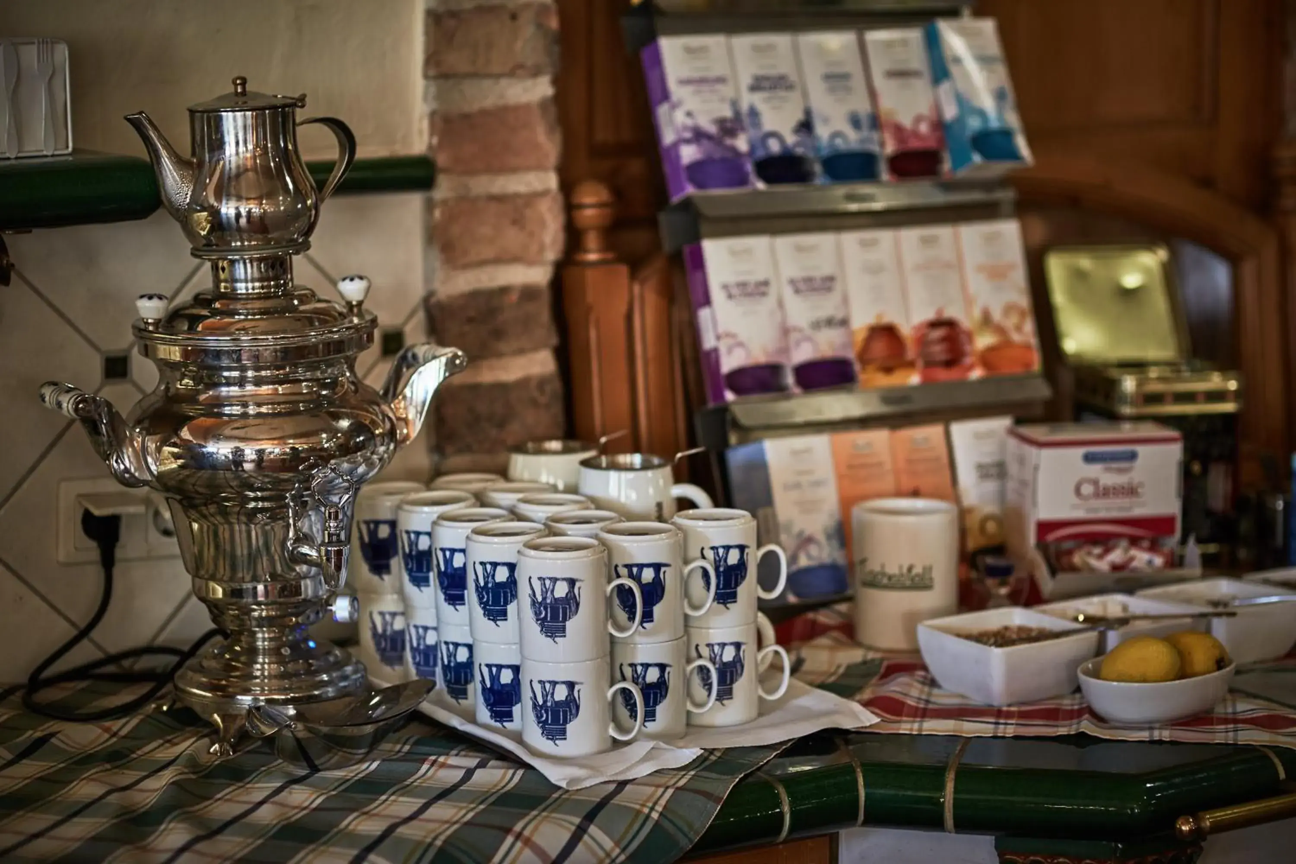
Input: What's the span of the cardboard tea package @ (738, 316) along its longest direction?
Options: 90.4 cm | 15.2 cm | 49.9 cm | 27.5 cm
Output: 15.2 cm
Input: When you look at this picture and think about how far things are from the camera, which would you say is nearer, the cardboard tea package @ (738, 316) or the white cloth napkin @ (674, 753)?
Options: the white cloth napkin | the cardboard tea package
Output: the white cloth napkin
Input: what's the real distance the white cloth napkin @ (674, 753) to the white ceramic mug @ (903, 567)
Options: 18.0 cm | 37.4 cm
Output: 37.4 cm
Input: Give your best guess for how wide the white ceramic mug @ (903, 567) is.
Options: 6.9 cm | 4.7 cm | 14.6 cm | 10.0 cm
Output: 10.0 cm
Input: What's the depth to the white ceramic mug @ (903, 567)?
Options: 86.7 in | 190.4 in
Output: 86.7 in
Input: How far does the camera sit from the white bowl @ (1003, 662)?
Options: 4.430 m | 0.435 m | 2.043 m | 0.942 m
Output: 2.043 m
